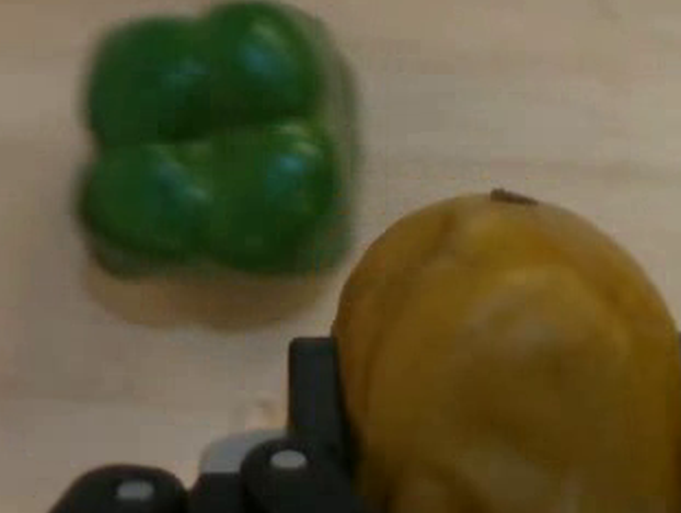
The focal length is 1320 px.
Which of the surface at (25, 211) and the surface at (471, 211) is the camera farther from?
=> The surface at (25, 211)
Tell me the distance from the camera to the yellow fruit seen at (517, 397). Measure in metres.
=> Around 0.148 meters
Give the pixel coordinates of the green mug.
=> I can't tell, because I don't see any green mug.
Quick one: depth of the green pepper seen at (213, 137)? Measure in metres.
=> Around 0.290 meters
